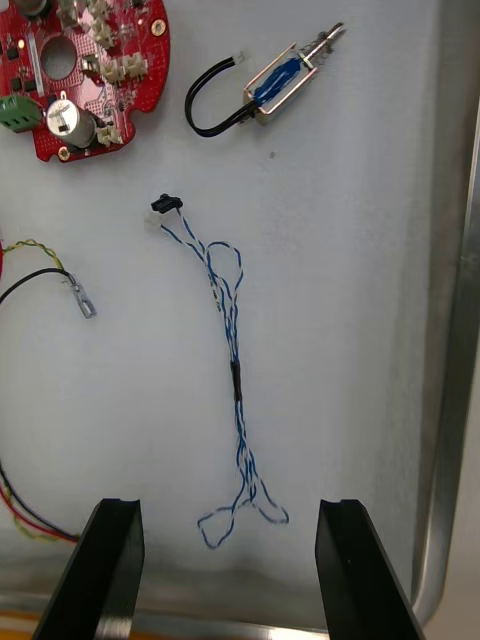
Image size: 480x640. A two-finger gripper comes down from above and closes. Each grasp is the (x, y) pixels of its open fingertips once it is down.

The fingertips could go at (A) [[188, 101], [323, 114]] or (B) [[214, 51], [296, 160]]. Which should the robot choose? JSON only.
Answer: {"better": "B", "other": "slips"}

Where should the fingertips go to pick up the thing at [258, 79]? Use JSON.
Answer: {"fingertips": [[230, 68], [286, 138]]}

